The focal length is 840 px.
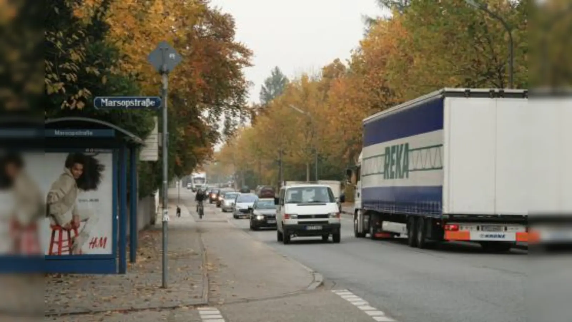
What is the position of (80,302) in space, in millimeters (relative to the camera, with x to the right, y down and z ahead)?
(-2965, 2046, 12062)

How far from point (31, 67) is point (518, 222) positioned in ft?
69.0

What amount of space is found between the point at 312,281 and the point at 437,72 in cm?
2291

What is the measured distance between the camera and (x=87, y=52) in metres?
13.3

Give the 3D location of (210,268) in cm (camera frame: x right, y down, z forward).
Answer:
(-176, 249, 1936)

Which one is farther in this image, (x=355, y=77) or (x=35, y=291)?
(x=355, y=77)

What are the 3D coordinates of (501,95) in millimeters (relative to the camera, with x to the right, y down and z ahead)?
(5357, -1632, 20781)

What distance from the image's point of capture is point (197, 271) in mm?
17859

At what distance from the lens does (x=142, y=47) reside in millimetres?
20484

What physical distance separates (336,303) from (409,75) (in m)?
30.4

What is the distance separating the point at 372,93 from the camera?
5950 cm

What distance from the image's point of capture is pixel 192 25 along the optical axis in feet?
98.7

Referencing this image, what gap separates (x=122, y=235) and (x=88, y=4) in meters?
5.55

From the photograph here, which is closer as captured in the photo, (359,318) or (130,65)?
(359,318)

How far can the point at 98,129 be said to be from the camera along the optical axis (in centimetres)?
1415

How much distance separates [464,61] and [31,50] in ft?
118

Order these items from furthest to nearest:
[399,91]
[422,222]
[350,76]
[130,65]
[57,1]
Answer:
[350,76] → [399,91] → [422,222] → [130,65] → [57,1]

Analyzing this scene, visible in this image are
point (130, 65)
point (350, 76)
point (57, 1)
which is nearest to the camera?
point (57, 1)

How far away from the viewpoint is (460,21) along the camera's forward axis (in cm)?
3612

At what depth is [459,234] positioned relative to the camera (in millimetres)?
22188

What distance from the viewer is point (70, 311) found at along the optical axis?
11.2 m

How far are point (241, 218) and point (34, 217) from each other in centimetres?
5635

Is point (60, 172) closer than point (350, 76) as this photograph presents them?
Yes
